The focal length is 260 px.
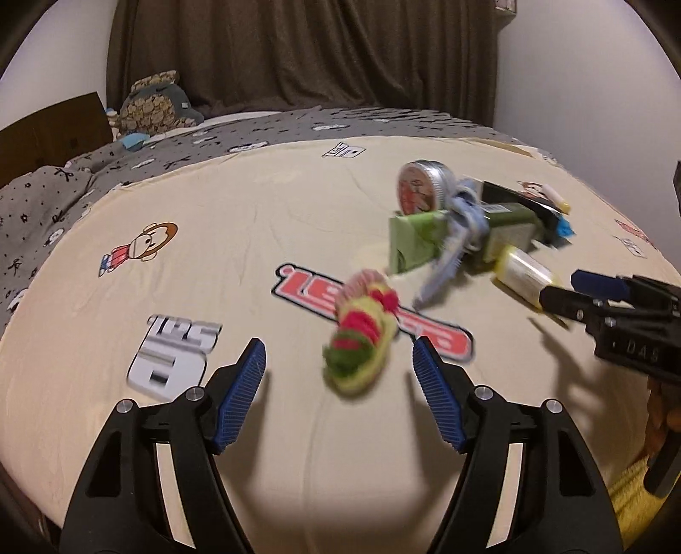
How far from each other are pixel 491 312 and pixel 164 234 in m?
0.343

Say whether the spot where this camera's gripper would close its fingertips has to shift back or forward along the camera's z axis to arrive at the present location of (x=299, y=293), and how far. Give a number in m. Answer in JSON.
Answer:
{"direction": "forward", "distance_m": 0.050}

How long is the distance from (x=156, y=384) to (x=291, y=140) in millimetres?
542

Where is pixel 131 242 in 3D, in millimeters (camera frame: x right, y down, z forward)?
(-271, -41, 255)

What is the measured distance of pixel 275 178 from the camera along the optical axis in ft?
1.157

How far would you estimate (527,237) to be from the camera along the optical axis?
0.188 m

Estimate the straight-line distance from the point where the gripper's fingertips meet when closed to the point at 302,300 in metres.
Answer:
0.055

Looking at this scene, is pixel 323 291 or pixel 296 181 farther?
pixel 296 181

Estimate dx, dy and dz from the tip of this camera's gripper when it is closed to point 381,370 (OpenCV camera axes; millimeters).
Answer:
(22, 18, 5)

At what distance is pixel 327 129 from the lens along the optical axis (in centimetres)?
59.5

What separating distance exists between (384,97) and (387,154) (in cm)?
118.4

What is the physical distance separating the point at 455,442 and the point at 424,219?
149mm

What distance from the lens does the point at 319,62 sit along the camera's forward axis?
43.18 inches

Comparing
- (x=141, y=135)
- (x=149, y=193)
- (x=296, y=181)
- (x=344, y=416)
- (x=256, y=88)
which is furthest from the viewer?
(x=256, y=88)

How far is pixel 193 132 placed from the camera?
0.893m

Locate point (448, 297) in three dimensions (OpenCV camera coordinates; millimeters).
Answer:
(76, 16, 176)

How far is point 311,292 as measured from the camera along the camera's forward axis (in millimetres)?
182

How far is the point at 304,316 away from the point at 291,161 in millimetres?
326

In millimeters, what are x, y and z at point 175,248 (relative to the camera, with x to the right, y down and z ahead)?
(-175, -27, 235)

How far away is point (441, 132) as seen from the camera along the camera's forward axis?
1.974 ft

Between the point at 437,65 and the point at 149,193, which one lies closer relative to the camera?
the point at 149,193

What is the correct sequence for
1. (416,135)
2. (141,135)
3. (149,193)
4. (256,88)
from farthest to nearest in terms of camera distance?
(256,88) → (141,135) → (416,135) → (149,193)

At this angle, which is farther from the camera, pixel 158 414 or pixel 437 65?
pixel 437 65

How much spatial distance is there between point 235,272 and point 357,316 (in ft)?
0.388

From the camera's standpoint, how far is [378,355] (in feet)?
0.391

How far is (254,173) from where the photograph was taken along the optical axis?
1.241ft

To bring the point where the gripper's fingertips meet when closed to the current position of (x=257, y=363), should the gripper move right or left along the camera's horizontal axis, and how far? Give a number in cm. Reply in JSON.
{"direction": "left", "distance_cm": 3.6}
